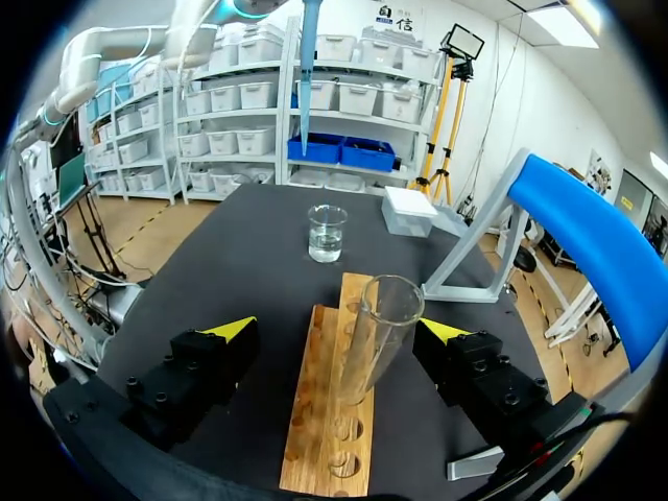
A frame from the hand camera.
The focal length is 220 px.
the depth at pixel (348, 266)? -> ~38.6 centimetres.
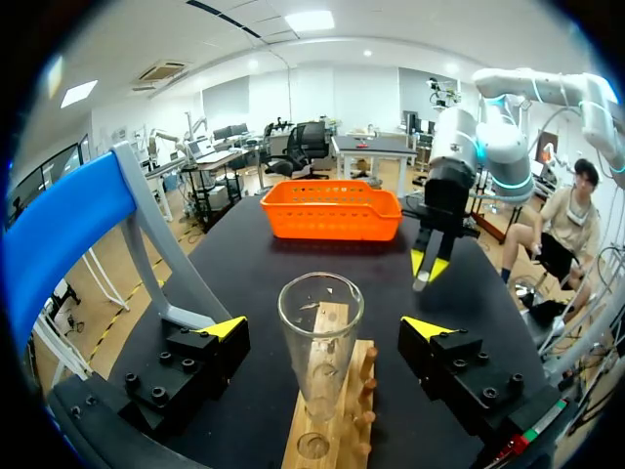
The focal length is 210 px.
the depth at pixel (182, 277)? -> ~18.2 centimetres.
